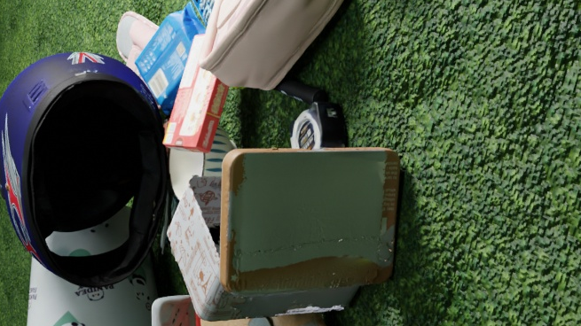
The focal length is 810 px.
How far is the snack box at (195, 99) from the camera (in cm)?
102.2
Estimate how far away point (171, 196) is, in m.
1.200
